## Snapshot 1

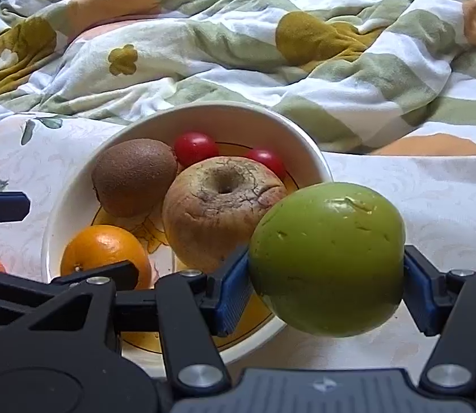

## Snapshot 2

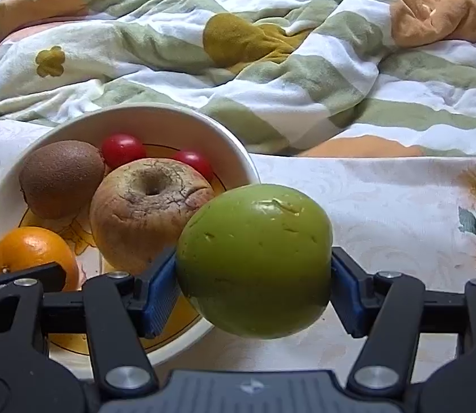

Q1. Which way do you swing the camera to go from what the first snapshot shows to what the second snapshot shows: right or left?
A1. Right.

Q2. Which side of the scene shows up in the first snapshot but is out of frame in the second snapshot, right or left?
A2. Left.

